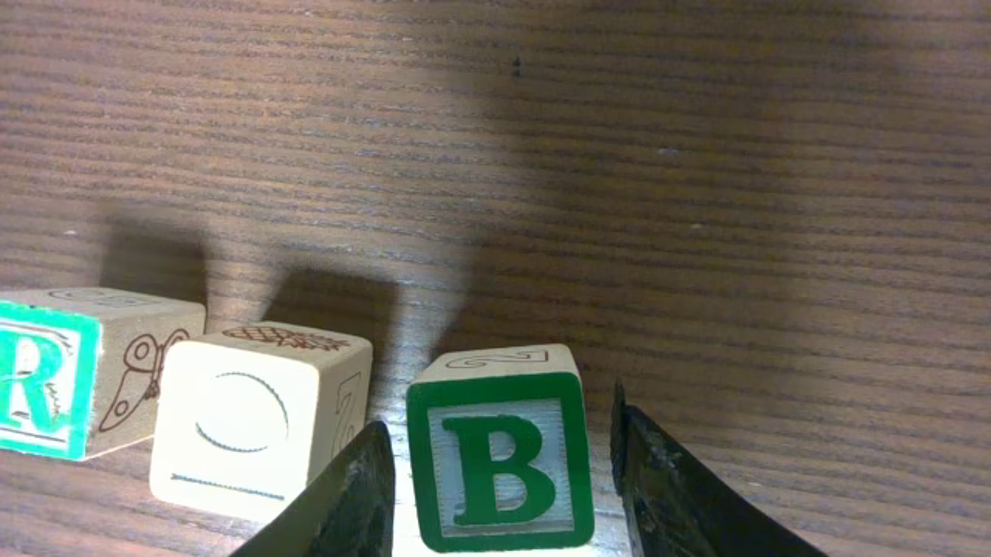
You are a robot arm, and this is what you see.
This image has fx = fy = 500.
Q1. Operator question: how far should I jog the arm left/right and up/down to center on the block at pixel (493, 399)? A rough figure will do.
A1. 0 centimetres right / 2 centimetres up

Q2. The cube at pixel (267, 381): left or right of the hand?
A2. left

